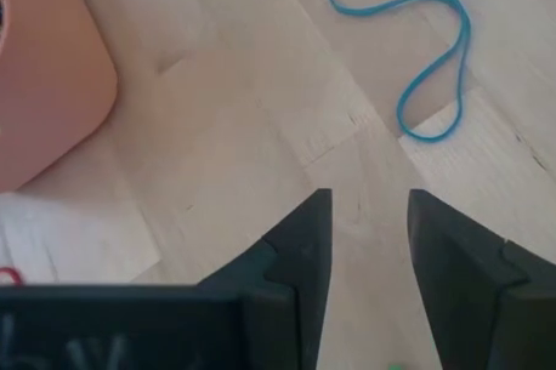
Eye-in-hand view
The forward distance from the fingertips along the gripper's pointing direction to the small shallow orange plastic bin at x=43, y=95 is 0.091 metres.
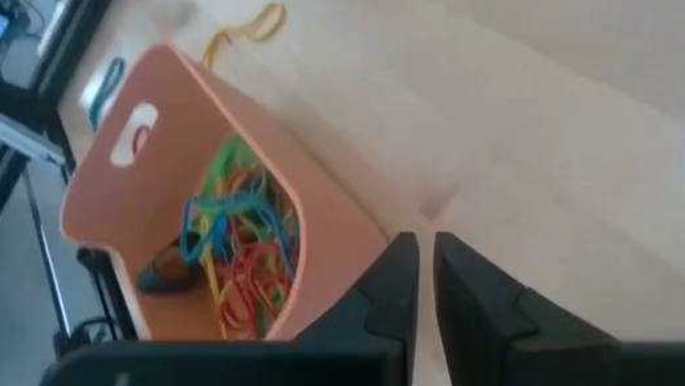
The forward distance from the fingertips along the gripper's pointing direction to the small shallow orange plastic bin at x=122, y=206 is 0.169 metres.
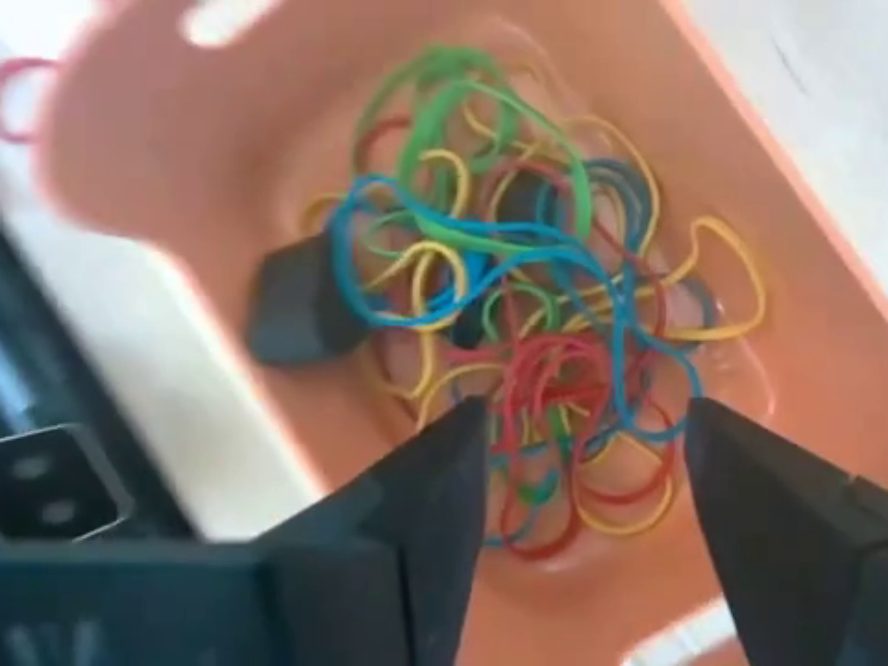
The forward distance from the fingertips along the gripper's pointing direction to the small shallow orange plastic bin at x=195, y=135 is 0.083 metres.
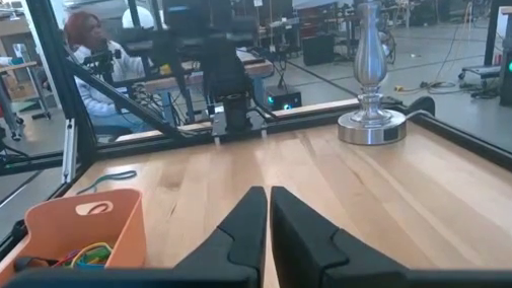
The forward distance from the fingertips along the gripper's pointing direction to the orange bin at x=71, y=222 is 0.256 metres.
